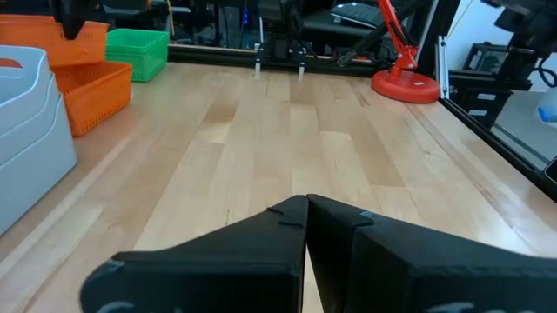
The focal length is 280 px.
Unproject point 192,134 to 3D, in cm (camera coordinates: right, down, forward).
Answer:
(-14.3, -4.1, 45.7)

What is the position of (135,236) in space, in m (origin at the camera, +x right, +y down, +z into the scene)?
(-0.151, 0.080, 0.289)

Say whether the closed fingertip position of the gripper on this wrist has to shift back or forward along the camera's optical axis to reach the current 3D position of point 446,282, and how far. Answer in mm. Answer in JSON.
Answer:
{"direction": "back", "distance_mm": 74}

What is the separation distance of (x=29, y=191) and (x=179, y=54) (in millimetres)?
551

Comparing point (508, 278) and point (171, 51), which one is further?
point (171, 51)

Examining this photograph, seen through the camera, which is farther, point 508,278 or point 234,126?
point 234,126

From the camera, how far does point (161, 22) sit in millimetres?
2125

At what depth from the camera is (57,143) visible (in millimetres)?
315

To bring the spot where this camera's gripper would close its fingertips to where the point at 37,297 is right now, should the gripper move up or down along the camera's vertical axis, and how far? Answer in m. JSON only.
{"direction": "down", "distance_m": 0.093}

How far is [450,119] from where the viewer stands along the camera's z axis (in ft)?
1.851

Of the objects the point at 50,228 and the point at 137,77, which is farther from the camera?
the point at 137,77

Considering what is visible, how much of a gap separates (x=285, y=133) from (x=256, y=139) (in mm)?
53

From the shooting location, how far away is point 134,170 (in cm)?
37.2

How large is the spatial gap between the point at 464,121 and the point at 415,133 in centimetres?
14.2

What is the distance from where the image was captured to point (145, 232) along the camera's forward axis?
295 mm

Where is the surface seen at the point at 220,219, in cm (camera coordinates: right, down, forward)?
(-6.6, 6.6, 30.9)

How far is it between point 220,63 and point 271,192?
52.4 cm

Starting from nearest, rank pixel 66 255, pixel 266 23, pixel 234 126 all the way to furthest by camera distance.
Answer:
pixel 66 255
pixel 234 126
pixel 266 23

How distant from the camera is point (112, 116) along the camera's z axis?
482 millimetres

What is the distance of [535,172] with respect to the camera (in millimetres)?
410

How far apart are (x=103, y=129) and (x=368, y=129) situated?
0.444 metres

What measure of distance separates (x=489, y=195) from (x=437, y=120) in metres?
0.226

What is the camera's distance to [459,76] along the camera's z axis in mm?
699

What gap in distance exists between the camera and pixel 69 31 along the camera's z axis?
373 mm

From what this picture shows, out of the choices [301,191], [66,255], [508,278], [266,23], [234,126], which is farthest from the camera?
[266,23]

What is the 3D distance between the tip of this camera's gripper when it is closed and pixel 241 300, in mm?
74

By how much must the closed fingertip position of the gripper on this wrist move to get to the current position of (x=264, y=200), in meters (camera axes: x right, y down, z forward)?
(-0.030, 0.030, 0.231)
